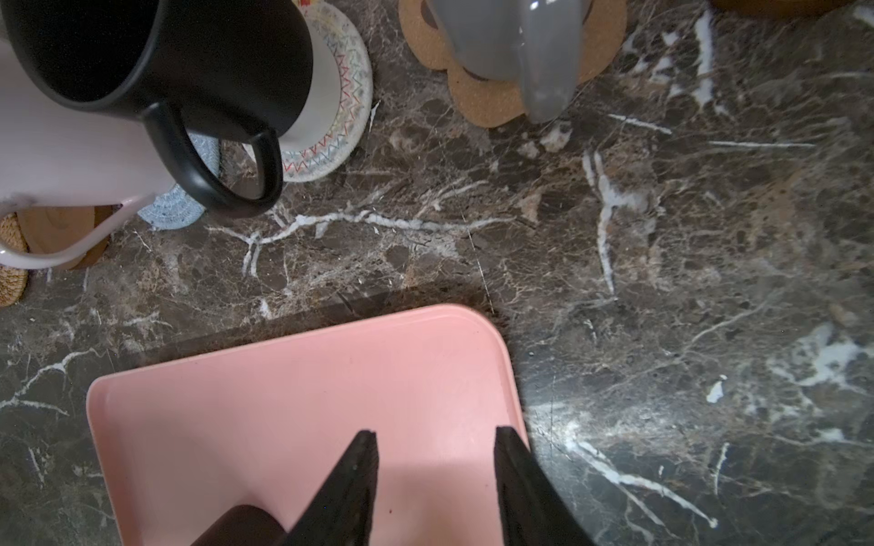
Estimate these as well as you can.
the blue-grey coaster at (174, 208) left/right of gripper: Left.
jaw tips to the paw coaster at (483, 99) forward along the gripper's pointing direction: 0.127 m.
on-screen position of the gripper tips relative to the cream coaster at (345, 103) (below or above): Below.
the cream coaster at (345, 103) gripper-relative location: 0.054 m left / 0.088 m up / 0.150 m forward.
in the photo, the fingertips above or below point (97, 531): Above.
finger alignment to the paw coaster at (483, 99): 0.028 m right / 0.090 m up.
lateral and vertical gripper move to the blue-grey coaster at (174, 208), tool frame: 0.200 m left / 0.021 m up.
